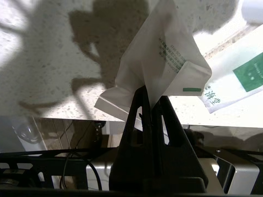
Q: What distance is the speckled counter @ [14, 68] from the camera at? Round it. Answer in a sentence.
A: The speckled counter @ [14, 68] sits 0.19 m from the camera.
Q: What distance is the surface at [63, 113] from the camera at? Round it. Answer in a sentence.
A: The surface at [63, 113] sits 0.23 m from the camera.
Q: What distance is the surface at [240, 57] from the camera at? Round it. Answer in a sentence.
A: The surface at [240, 57] sits 0.15 m from the camera.
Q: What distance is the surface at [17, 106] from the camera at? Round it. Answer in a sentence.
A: The surface at [17, 106] sits 0.22 m from the camera.
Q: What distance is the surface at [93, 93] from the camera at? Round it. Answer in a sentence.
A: The surface at [93, 93] sits 0.21 m from the camera.
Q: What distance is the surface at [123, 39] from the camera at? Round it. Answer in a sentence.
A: The surface at [123, 39] sits 0.17 m from the camera.
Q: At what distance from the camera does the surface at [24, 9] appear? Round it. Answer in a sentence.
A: From where the picture was taken, the surface at [24, 9] is about 0.15 m away.
